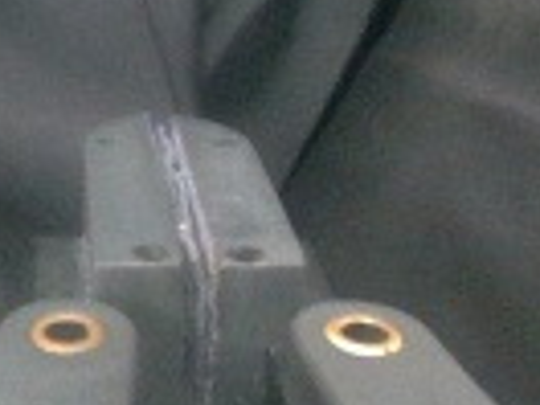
So how far away from us is point column 374, row 100 in this picture? Roughly is fine.
=> roughly 17 cm
Give me the range from the camera to point column 439, row 87. Roughly is fine.
=> roughly 17 cm
Point column 267, row 243 is less than 20 cm from camera, true? (yes/no)
=> yes
